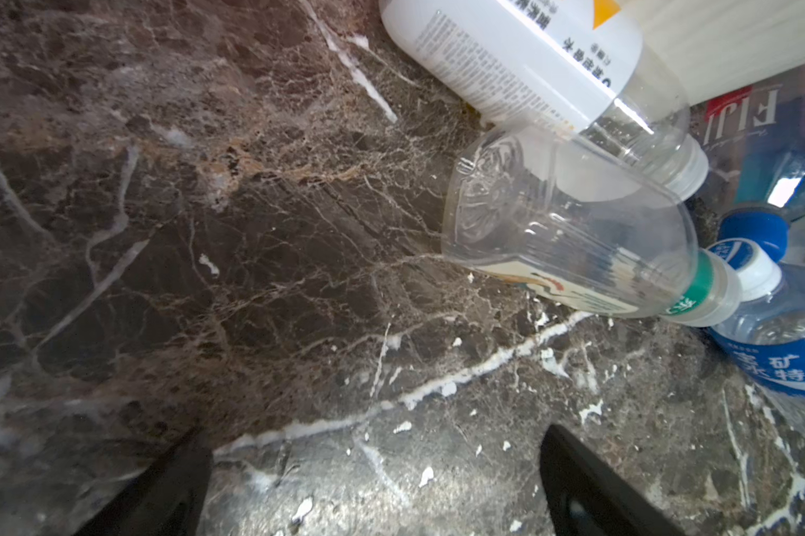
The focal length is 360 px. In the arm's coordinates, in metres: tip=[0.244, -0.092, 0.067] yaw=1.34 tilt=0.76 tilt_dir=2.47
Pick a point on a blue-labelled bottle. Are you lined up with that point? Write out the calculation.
Blue-labelled bottle: pixel (786, 337)
Where the gripper would land if it went straight down: (317, 402)
Offset right in the picture ≈ 0.262 m
Offset up in the picture ≈ 0.020 m
Picture right, in the arm's axes = (cos(yaw), sin(yaw)) = (cos(1.34), sin(1.34)) = (0.229, 0.973)
Picture up, in the arm's axes = (-sin(yaw), cos(yaw)) = (-0.973, 0.229)
Move = offset right × picture right + offset up × picture up = 0.262 × (0.229, 0.973) + 0.020 × (-0.973, 0.229) = (0.041, 0.260) m
Target = tip + move = (0.244, -0.092) + (0.041, 0.260) = (0.285, 0.168) m
Distance to move = √(0.041² + 0.260²) = 0.263 m
Lined up (within 0.02 m)? 0.263 ≥ 0.02, so no
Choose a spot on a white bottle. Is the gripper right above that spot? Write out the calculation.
White bottle: pixel (494, 9)
Where the gripper would land if it went straight down: (317, 402)
Offset right in the picture ≈ 0.050 m
Offset up in the picture ≈ 0.139 m
Picture right, in the arm's axes = (cos(yaw), sin(yaw)) = (cos(1.34), sin(1.34)) = (0.229, 0.973)
Picture up, in the arm's axes = (-sin(yaw), cos(yaw)) = (-0.973, 0.229)
Move = offset right × picture right + offset up × picture up = 0.050 × (0.229, 0.973) + 0.139 × (-0.973, 0.229) = (-0.124, 0.080) m
Target = tip + move = (0.244, -0.092) + (-0.124, 0.080) = (0.120, -0.012) m
Distance to move = √((-0.124)² + 0.080²) = 0.148 m
Lined up (within 0.02 m)? 0.148 ≥ 0.02, so no
